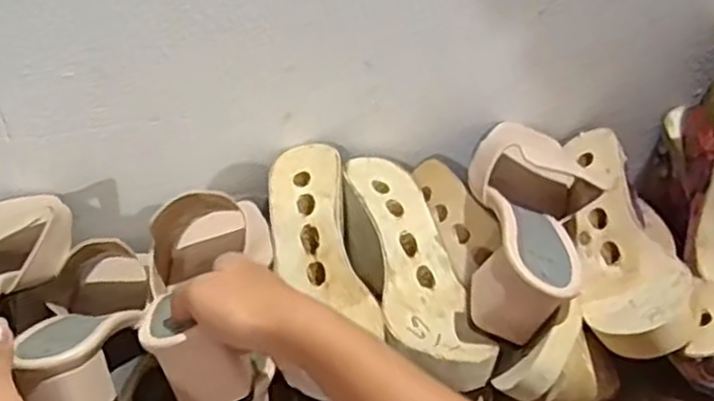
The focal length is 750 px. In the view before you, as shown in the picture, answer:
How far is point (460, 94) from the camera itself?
0.644 m

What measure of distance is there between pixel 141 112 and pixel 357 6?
187 millimetres

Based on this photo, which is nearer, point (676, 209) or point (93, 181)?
point (93, 181)

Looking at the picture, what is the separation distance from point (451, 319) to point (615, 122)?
26.8 centimetres

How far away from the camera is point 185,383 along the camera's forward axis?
0.438 metres

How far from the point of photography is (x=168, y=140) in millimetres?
609

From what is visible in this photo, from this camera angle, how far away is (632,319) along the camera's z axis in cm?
53.1

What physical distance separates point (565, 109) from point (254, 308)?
39.3 centimetres

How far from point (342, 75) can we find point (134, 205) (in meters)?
0.218

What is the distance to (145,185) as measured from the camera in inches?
25.21

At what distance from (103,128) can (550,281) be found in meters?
0.359

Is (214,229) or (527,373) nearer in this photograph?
(527,373)

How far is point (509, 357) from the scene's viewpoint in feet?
1.694

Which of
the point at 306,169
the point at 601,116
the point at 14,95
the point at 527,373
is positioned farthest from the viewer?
the point at 601,116

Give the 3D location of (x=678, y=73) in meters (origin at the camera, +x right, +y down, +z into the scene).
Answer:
(0.280, -0.111, 0.672)

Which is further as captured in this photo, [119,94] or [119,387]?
[119,94]

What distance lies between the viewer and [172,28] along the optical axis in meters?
0.542

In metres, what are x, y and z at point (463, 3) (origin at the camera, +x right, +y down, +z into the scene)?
(0.082, -0.151, 0.583)

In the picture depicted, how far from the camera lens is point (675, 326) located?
1.654 feet

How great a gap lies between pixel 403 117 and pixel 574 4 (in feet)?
0.526

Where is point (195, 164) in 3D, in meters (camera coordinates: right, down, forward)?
(-0.139, -0.031, 0.636)

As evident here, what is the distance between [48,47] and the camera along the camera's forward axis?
0.529 meters

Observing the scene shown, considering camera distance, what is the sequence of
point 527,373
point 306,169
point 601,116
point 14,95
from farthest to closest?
point 601,116
point 306,169
point 14,95
point 527,373
